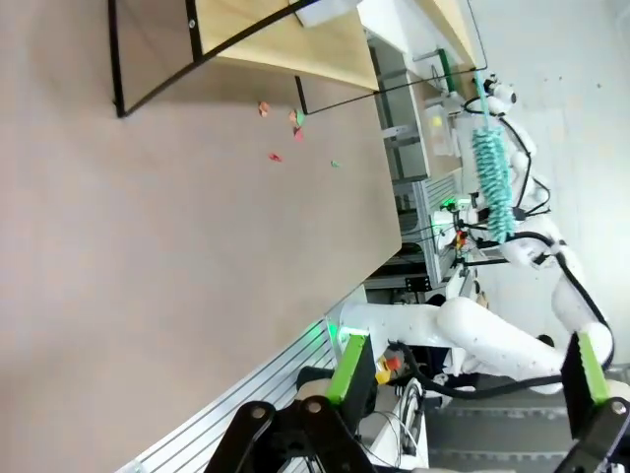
**Tell me the distance from the viewpoint to the spot at pixel (28, 383). Report lengths in inches. No need to be exact. Digits only.**
10

